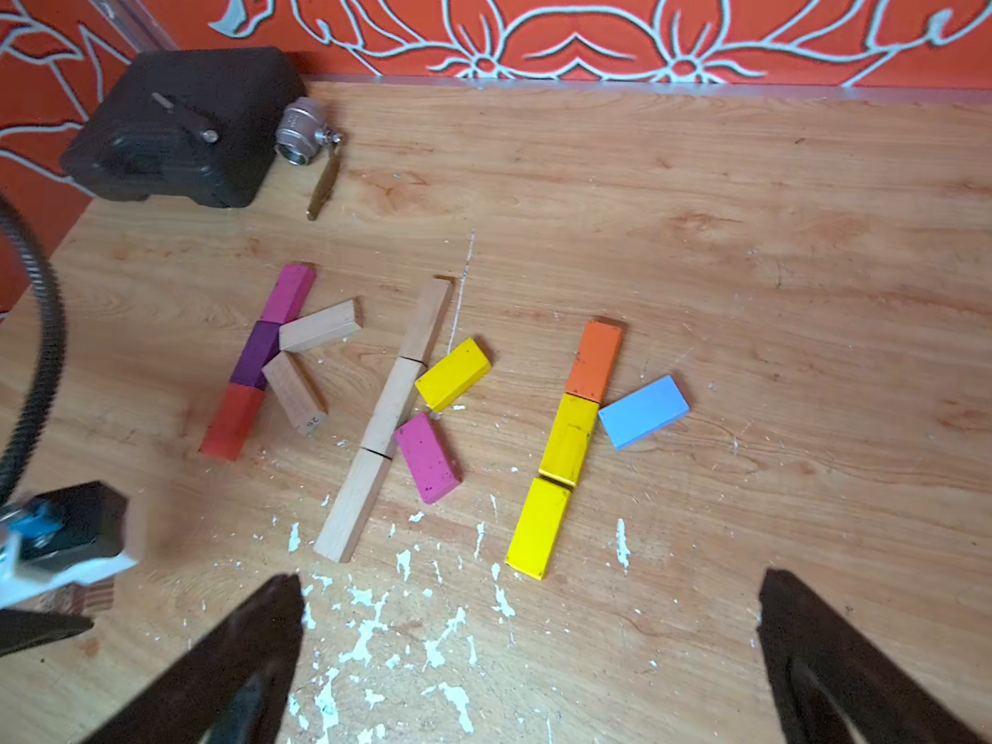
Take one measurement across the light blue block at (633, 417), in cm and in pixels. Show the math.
True size: about 6.1 cm
Endpoints: (606, 432), (680, 393)
Apparent size = sqrt((680 - 606)^2 + (432 - 393)^2) = 84 px
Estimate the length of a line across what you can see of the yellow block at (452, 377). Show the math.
True size: about 5.9 cm
Endpoints: (425, 399), (483, 352)
Apparent size = sqrt((483 - 425)^2 + (399 - 352)^2) = 75 px
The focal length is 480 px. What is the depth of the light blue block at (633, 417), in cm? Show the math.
Depth = focal length * true size / apparent size = 480 * 6.1 / 84 = 34.9 cm
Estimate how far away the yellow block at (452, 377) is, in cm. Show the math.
Depth = focal length * true size / apparent size = 480 * 5.9 / 75 = 37.8 cm
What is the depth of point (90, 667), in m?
0.37
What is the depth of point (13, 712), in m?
0.36
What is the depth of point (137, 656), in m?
0.36
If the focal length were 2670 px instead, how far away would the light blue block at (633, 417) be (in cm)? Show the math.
Depth = focal length * true size / apparent size = 2670 * 6.1 / 84 = 193.9 cm
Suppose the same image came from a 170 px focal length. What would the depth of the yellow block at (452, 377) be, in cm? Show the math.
Depth = focal length * true size / apparent size = 170 * 5.9 / 75 = 13.4 cm
